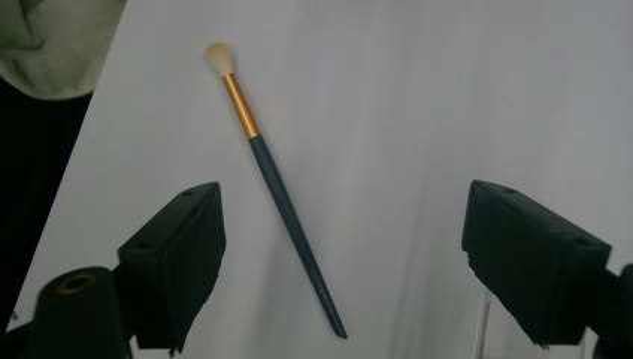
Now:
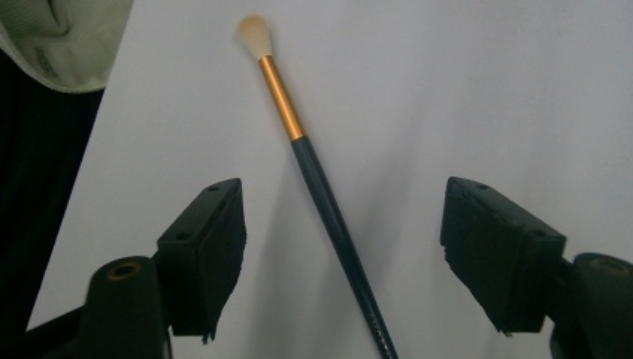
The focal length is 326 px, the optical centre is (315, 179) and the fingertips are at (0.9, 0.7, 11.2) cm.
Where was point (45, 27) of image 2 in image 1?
[21, 41]
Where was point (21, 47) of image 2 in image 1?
[4, 59]
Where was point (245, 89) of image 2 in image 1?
[212, 99]
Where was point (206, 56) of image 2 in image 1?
[179, 72]
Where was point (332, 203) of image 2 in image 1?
[286, 198]
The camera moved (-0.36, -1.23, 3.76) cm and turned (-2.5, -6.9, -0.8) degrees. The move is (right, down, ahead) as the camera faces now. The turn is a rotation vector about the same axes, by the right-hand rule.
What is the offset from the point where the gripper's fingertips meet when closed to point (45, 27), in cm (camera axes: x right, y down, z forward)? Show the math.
Same point in image 1: (21, 41)
Lens distortion: small
Corrected for the turn = (21, 41) rotated by (2.5, 6.9, 0.8) degrees = (83, 34)
Shift in x = 83 - 45 = 38 px
Pixels from centre = 83 - 315 = -232 px
Depth = (focal length * move right - pixels from centre * move ahead) / shift = (326 * (-0.36) - (-232) * 3.76) / 38 = (-117.36 - (-872.32)) / 38 = 754.96 / 38 = 19.9 cm
Right of the camera ≈ -16.7 cm
Down from the camera ≈ -9.3 cm
From the fingertips = (right, down, depth) - fingertips = (-16.7, -9.3, 19.9) - (0.9, 0.7, 11.2) = (-17.6, -10.0, 8.7) cm
Would closing now pinch that exact spot? no
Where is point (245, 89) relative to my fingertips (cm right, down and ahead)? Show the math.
Same point in image 1: (212, 99)
Lens distortion: small
Corrected for the turn = (212, 99) rotated by (2.5, 6.9, 0.8) degrees = (254, 85)
Shift in x = 254 - 245 = 9 px, too small to triangulate
Depth by eye ≈ 13.6 cm
Right of the camera = (x - centre x) * depth / focal length = (245 - 315) * 13.6 / 326 = -2.9 cm
Down from the camera = (y - centre y) * depth / focal length = (89 - 179) * 13.6 / 326 = -3.8 cm
From the fingertips = (right, down, depth) - fingertips = (-2.9, -3.8, 13.6) - (0.9, 0.7, 11.2) = (-3.8, -4.5, 2.4) cm
Would closing now pinch that exact spot? no
